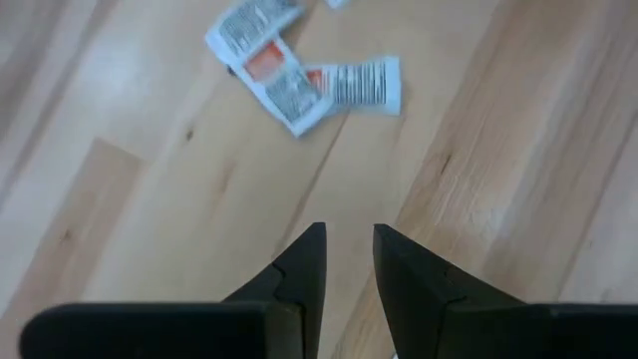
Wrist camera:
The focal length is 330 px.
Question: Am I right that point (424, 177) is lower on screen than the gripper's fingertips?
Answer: No.

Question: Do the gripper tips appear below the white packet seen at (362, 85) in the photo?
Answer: Yes.

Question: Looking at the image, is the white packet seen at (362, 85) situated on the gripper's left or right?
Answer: Right for the white packet seen at (362, 85).

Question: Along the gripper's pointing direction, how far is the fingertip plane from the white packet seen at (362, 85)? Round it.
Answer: 3 inches.

